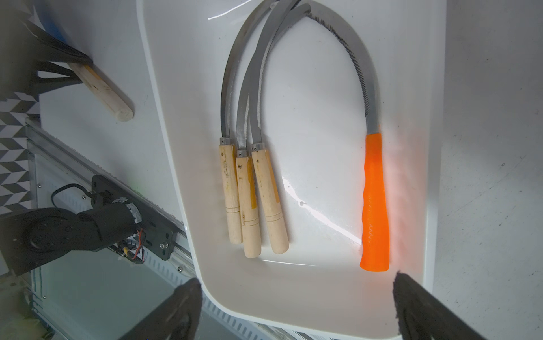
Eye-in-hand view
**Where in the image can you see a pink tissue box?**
I don't see any pink tissue box in this image.

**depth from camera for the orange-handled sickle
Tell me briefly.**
Close to 20 cm.

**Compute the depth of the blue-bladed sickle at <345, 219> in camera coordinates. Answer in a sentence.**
I don't see any blue-bladed sickle in this image.

